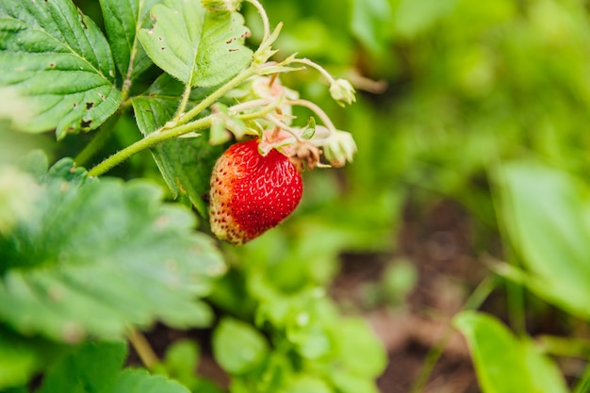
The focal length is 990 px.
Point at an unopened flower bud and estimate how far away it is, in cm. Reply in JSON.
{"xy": [339, 148], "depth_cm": 29.1}
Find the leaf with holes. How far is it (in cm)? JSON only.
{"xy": [177, 151], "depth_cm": 29.9}
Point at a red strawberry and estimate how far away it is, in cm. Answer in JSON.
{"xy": [252, 192], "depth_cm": 29.2}
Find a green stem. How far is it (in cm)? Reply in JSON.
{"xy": [149, 144], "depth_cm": 27.7}
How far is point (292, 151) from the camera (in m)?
0.30
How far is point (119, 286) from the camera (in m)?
0.23
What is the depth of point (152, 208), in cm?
24.4
